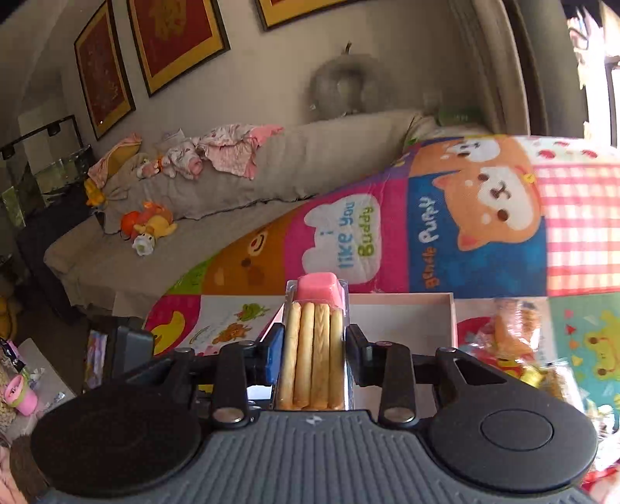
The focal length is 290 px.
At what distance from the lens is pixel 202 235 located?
3.725 feet

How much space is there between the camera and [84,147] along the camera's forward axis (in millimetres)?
1881

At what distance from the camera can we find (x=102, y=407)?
0.159 ft

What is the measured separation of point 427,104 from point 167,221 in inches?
52.05

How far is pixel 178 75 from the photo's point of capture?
125.7 centimetres

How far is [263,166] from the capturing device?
113.5 centimetres

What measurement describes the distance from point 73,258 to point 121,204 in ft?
1.839

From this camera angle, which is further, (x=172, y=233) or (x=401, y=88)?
(x=172, y=233)

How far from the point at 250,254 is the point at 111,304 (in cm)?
104.0

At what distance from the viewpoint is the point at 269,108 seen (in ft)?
3.947

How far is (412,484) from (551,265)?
0.384 metres

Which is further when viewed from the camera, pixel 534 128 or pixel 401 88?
pixel 401 88

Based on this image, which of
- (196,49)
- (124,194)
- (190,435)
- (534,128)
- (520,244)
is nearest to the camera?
(190,435)

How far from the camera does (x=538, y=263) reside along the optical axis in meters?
0.292

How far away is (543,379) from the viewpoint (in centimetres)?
20.6

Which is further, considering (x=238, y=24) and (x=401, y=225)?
(x=238, y=24)

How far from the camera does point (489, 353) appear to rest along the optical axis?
248 millimetres

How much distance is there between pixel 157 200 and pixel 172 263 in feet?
2.453

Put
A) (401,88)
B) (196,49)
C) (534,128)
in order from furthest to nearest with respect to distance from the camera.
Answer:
(196,49) > (401,88) > (534,128)

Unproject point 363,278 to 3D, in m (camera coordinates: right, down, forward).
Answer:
(0.070, 0.024, 0.410)

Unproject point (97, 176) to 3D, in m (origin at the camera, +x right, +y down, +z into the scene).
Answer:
(-1.540, -0.608, 1.565)

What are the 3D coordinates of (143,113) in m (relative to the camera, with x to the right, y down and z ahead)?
(-1.139, -0.996, 1.502)

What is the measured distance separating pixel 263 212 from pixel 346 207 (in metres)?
0.725
